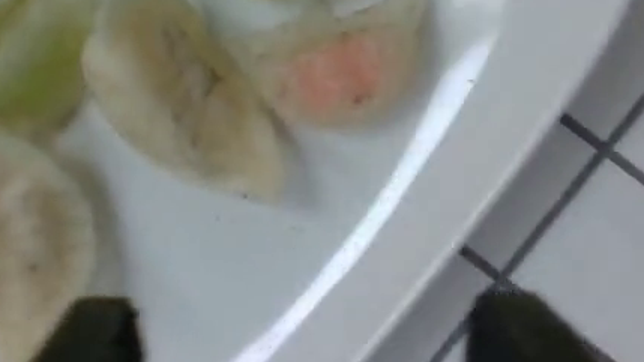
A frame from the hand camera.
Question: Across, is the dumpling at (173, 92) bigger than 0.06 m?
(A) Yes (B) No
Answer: (B)

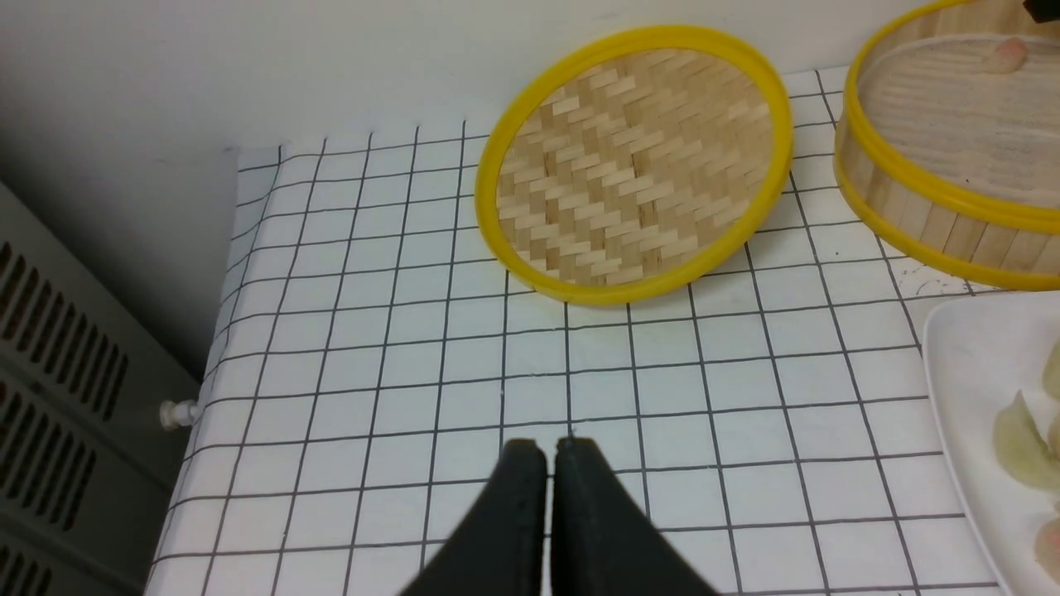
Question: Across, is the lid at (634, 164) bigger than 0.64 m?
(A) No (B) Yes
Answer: (A)

